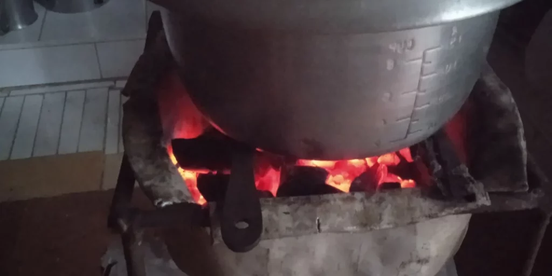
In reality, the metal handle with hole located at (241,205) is 28 millimeters wide.
